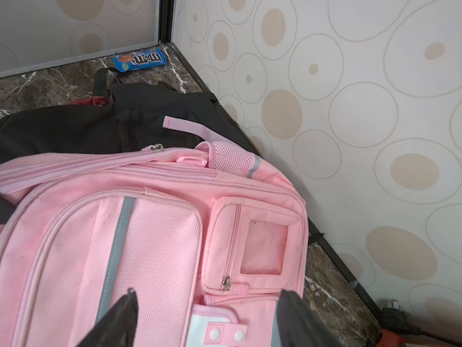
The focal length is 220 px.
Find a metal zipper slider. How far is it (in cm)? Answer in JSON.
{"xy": [225, 288], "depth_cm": 25.7}
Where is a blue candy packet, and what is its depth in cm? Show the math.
Pixel: (143, 60)
Edge pixels: (114, 64), (164, 55)
Apparent size = √((164 − 114)² + (64 − 55)²) = 51 px
True size ≈ 13.0 cm
Depth = focal length × true size ÷ apparent size = 220 × 13.0 ÷ 51 = 56.1 cm
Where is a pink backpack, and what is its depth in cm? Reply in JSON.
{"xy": [184, 224], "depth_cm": 22.9}
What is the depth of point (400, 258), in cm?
42.2
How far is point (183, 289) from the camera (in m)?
0.230
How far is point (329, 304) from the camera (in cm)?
43.3
